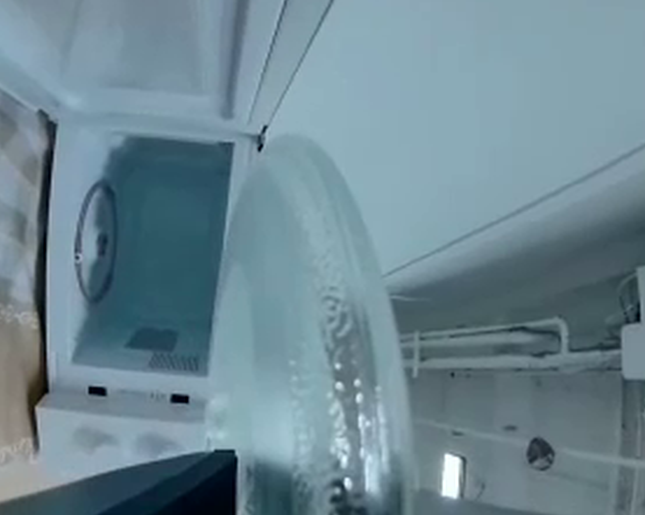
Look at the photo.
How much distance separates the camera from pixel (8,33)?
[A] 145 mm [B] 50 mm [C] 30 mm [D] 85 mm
A
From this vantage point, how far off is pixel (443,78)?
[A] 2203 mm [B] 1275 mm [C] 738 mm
C
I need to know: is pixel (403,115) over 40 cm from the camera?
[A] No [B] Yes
B
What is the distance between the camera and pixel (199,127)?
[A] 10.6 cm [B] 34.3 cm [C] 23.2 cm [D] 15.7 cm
B
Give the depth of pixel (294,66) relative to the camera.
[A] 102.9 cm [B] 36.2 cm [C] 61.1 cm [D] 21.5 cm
D
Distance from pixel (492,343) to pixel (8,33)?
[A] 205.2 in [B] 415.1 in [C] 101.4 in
C
